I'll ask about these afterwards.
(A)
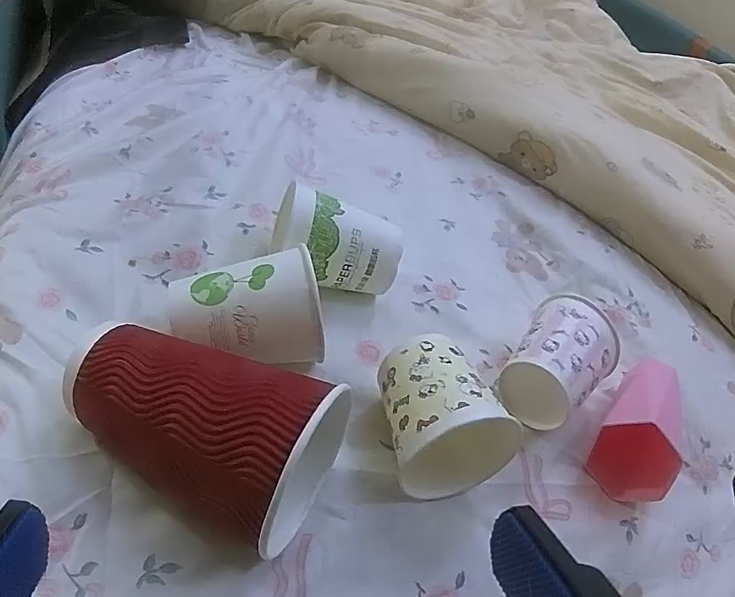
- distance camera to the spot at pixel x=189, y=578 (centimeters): 20.6
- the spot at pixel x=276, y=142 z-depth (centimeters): 49.7
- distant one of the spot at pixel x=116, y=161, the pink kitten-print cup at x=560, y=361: spot at pixel x=116, y=161
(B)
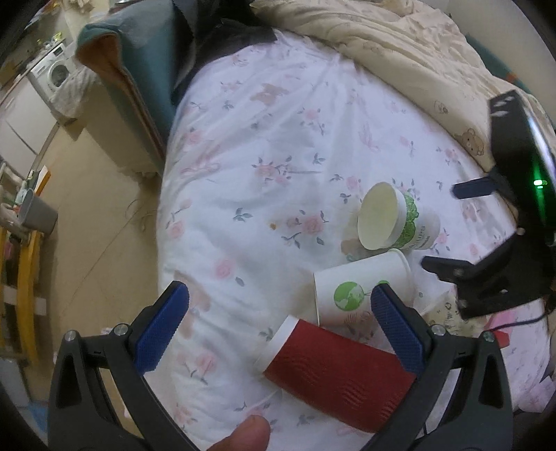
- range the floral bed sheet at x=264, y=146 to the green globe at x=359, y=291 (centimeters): 20.1
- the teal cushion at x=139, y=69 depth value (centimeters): 17.0
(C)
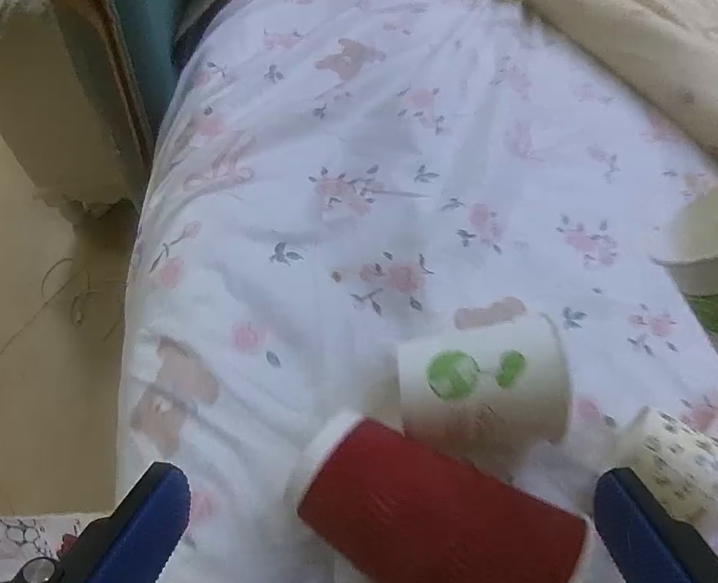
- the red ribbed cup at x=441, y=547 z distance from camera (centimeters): 16.5
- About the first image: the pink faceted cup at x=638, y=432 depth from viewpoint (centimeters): 27.9
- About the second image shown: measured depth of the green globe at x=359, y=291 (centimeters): 15.3
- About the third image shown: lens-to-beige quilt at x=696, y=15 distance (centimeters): 44.7
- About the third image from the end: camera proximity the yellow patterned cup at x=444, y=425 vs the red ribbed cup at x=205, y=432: red ribbed cup
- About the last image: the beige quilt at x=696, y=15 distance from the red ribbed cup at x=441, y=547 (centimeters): 70.7
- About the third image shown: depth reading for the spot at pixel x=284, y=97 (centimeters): 35.4
